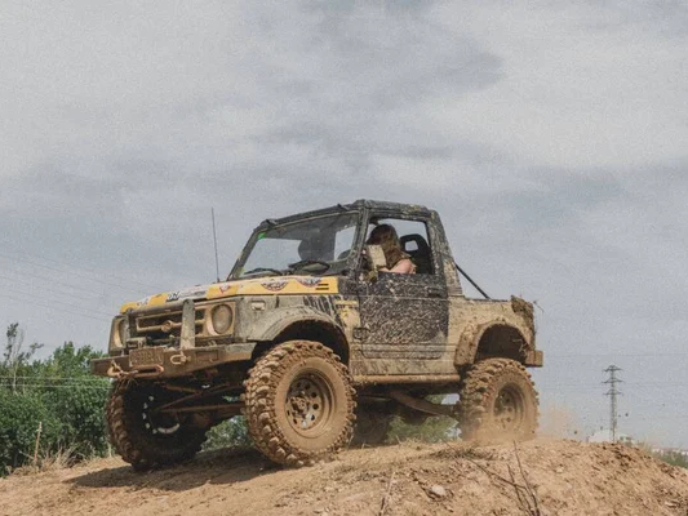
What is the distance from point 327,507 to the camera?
7.37m

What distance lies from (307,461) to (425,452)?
4.41ft

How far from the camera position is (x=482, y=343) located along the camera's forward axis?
11.7m

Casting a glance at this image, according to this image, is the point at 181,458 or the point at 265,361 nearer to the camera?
the point at 265,361

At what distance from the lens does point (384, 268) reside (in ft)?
33.4

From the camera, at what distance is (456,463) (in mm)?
8311

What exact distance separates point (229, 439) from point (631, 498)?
3847cm

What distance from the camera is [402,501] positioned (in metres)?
7.52

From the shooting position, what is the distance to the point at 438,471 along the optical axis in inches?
319

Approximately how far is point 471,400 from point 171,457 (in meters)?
3.46

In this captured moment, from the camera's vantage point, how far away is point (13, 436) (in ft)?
133

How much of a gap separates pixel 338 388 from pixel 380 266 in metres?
1.56

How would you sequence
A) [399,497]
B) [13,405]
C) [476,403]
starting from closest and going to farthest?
1. [399,497]
2. [476,403]
3. [13,405]

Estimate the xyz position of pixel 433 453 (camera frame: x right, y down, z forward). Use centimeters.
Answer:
(87, 190, 918)

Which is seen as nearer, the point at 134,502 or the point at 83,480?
the point at 134,502

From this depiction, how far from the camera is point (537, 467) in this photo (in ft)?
28.1

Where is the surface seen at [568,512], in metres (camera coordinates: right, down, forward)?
(1.94, 2.20, 8.14)

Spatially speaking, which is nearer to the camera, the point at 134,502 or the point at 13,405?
the point at 134,502

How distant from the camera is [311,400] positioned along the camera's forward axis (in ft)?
29.6

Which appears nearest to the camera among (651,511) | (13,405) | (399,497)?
(399,497)

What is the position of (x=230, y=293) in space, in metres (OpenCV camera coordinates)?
(-1.08, 0.34, 8.99)

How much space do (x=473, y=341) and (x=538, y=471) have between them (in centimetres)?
252

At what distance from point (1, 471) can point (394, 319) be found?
34.9 meters
